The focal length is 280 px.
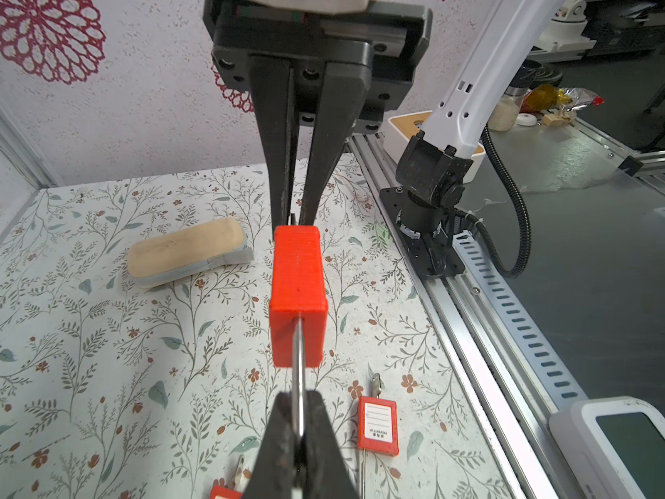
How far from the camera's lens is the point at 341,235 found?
0.490m

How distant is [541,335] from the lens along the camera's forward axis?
394mm

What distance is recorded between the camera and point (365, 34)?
0.412 ft

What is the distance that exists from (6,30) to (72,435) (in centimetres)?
63.4

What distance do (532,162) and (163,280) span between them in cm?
74.9

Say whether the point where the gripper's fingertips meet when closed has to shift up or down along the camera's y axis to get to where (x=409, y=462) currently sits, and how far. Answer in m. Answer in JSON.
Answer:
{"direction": "down", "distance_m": 0.151}

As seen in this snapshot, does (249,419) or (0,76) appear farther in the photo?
(0,76)

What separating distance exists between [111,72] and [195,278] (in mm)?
430

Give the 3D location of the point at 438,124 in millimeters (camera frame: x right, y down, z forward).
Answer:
(131, -150, 375)

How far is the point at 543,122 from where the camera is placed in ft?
2.473

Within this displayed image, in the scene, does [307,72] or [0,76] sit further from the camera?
[0,76]

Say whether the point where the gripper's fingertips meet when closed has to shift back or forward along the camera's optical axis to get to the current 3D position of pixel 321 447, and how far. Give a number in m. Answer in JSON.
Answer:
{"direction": "back", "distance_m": 0.025}

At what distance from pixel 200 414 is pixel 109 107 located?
0.595 m

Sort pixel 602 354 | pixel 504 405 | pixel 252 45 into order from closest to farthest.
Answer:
pixel 252 45
pixel 504 405
pixel 602 354

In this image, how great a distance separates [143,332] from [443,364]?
394mm

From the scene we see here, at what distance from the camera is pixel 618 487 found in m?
0.261

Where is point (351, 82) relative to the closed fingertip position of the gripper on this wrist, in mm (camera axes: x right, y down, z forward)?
(20, -117, 27)

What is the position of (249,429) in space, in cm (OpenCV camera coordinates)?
(-9.2, 18.5, 29.9)

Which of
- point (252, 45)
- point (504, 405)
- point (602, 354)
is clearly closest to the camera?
point (252, 45)

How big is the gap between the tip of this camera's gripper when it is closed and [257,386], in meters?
0.267

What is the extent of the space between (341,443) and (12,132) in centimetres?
81.4

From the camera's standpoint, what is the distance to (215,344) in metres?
0.355

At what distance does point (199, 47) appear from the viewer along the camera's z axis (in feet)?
1.654

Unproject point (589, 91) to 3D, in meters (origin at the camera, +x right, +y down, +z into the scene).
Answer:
(0.604, -0.352, 0.749)

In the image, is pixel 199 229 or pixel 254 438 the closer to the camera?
pixel 254 438

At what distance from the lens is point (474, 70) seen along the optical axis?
34.1 cm

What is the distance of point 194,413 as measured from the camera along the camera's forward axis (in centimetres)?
30.3
